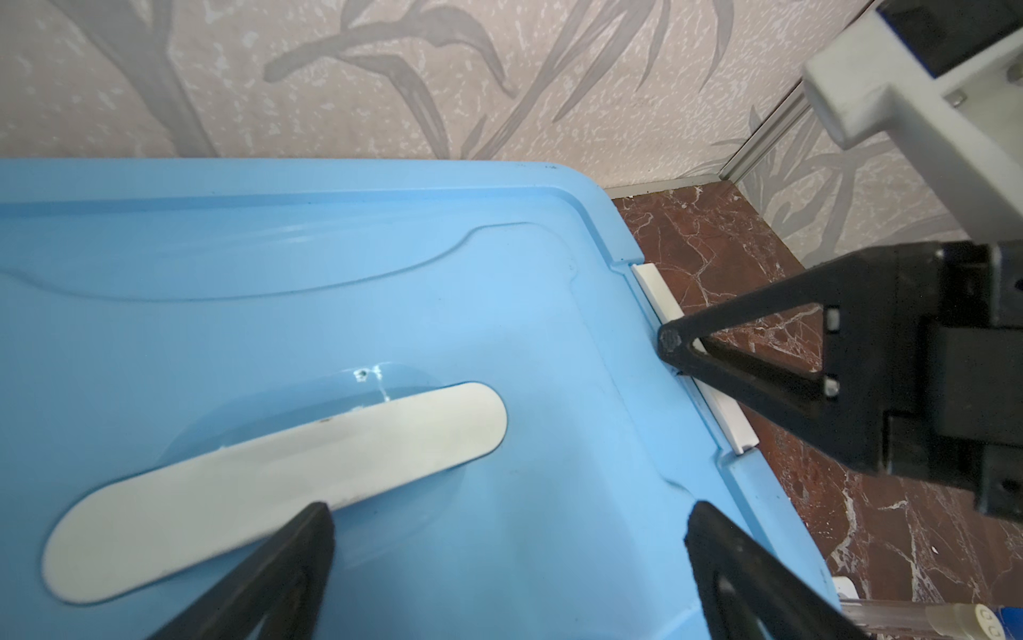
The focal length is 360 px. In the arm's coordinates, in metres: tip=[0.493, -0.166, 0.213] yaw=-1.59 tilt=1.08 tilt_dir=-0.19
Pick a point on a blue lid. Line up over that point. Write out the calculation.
Blue lid: pixel (388, 265)
Going straight down, the gripper lands at: (484, 534)
Error right in the image: about -0.045 m
Error up in the image: about 0.088 m
Image right, in the arm's axes = (cos(yaw), sin(yaw)) = (cos(-1.59), sin(-1.59)) = (-0.019, -1.000)
Image up, in the arm's axes = (-sin(yaw), cos(yaw)) = (1.000, -0.019)
Move = error right * image right + error up * image up = -0.045 * (-0.019, -1.000) + 0.088 * (1.000, -0.019) = (0.089, 0.043) m
New position = tip + move = (0.493, -0.166) + (0.089, 0.043) = (0.582, -0.123) m
Distance to move = sqrt(0.089^2 + 0.043^2) = 0.099 m
Lined up before the move (within 0.02 m)? 0.099 >= 0.02, so no
